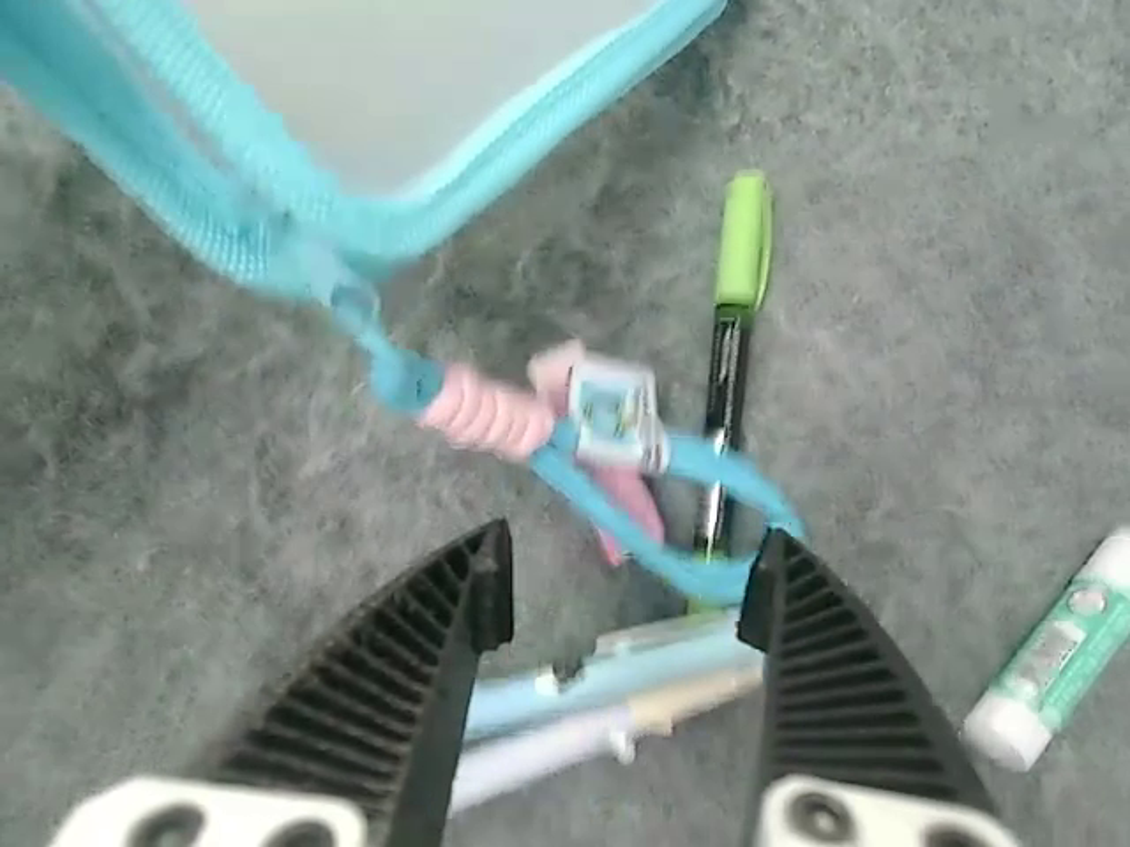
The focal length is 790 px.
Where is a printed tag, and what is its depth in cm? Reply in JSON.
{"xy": [613, 410], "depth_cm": 20.7}
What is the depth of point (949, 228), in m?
0.265
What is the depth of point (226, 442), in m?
0.207
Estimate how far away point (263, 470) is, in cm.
20.8
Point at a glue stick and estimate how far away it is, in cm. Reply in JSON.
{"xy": [1033, 696], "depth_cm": 22.7}
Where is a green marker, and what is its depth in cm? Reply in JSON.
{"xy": [747, 219], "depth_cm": 24.1}
